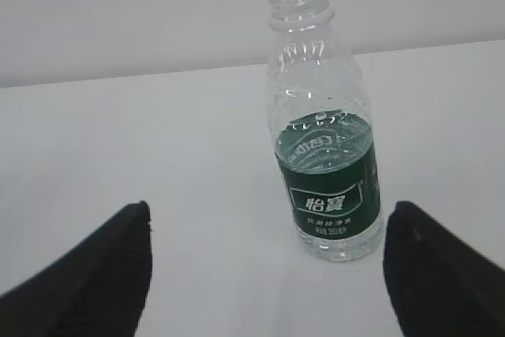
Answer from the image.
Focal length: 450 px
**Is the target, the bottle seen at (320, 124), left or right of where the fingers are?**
Right.

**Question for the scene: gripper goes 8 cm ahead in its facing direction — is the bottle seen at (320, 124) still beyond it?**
Yep.

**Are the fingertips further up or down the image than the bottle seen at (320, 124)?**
Down.

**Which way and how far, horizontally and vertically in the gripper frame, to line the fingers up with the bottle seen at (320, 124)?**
Right by 3.2 cm, down by 2.5 cm.

